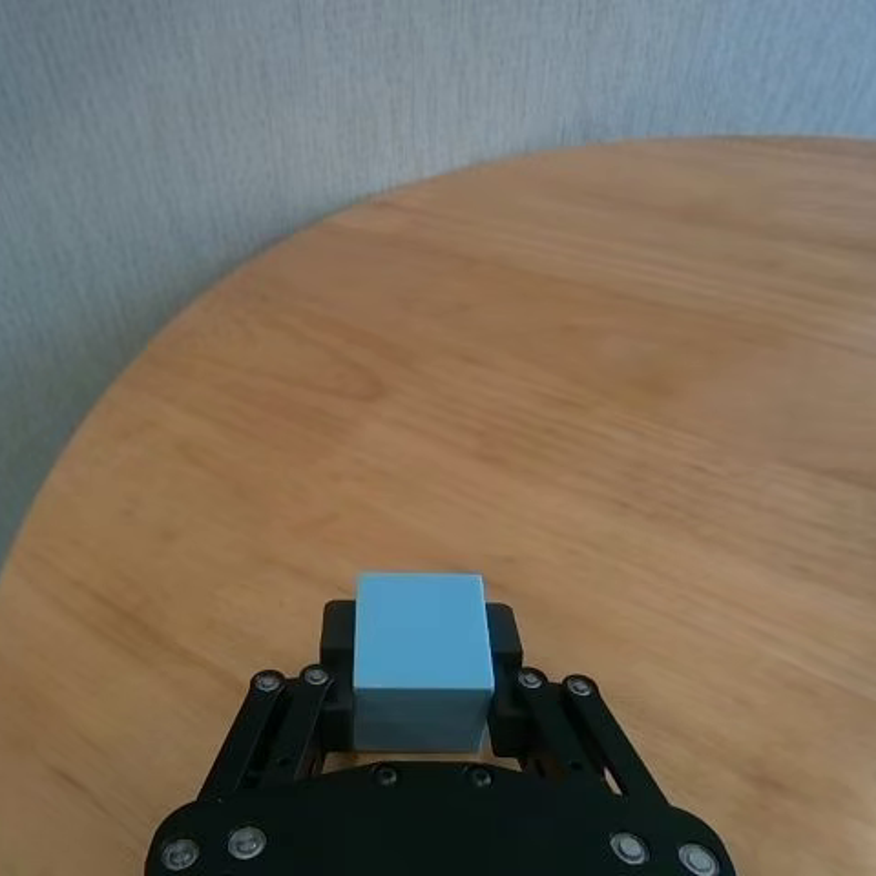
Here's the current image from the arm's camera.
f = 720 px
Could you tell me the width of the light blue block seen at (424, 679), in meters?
roughly 0.028 m
